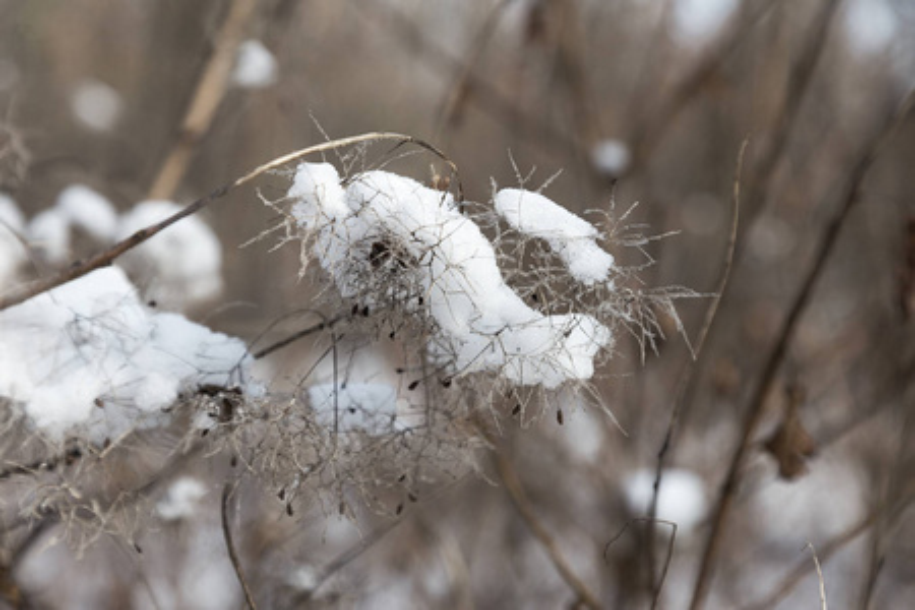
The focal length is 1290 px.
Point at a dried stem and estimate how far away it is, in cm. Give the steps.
Location: (690, 373)
Edge pixels: (649, 584), (747, 141)
Span in the image = √((747 - 649)² + (584 - 141)²) = 454 px
Physical span ≈ 12.9 cm
Depth = focal length × physical span / span in the image = 1290 × 12.9 / 454 = 36.7 cm
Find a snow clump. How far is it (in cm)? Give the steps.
Location: (452, 273)
Edge pixels: (289, 192), (606, 346)
Span in the image = √((606 - 289)² + (346 - 192)²) = 352 px
Physical span ≈ 9.1 cm
Depth = focal length × physical span / span in the image = 1290 × 9.1 / 352 = 33.3 cm
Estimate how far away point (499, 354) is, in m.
0.334
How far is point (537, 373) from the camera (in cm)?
33.5
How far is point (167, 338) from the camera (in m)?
0.382
